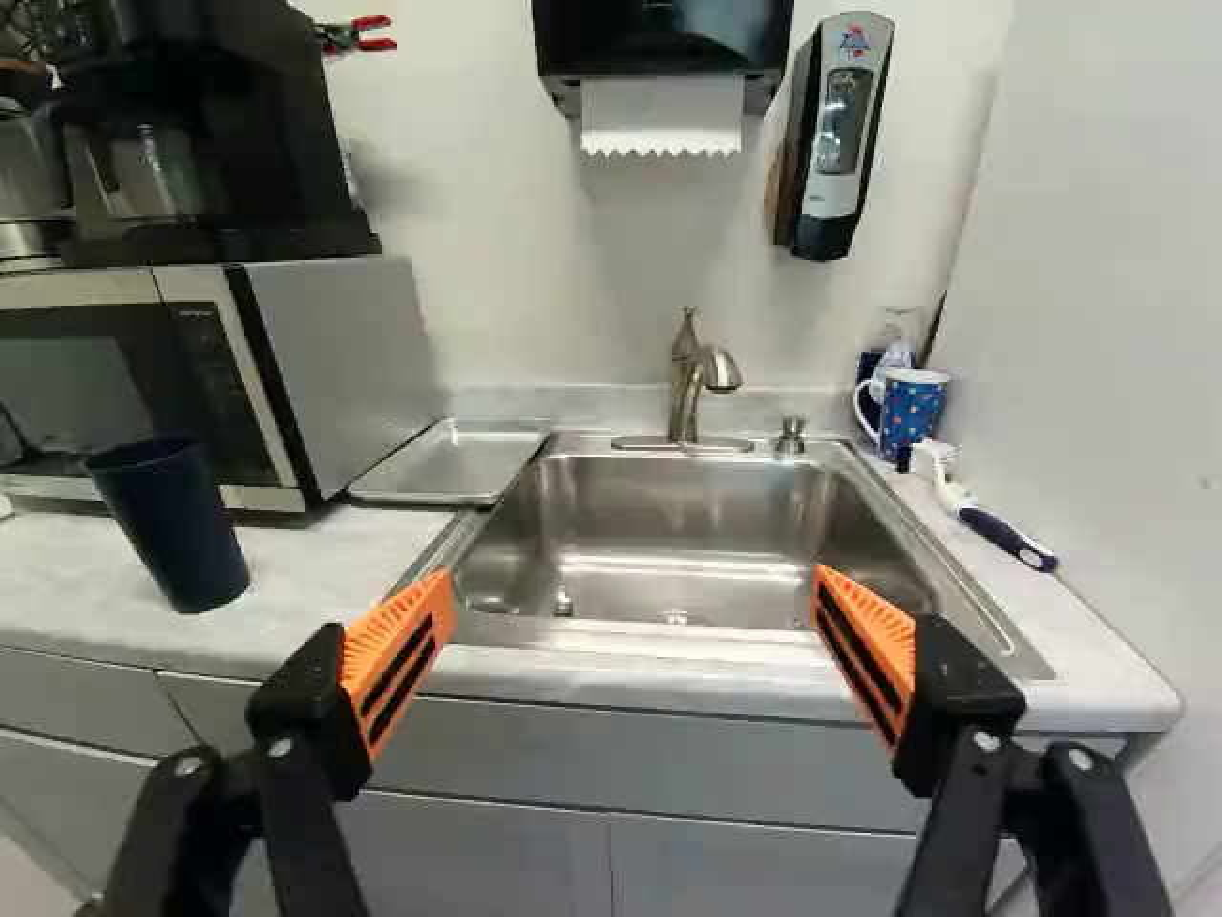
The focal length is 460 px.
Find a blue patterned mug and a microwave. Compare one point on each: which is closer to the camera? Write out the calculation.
Blue patterned mug: pixel (913, 392), depth ≈ 67.5 cm
Microwave: pixel (294, 363), depth ≈ 52.5 cm
Compare the depths: 52.5 < 67.5
Closer: microwave
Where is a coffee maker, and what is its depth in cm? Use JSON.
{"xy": [188, 109], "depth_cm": 49.3}
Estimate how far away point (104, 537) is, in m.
0.554
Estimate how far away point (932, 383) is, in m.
0.665
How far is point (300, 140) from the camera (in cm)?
54.1
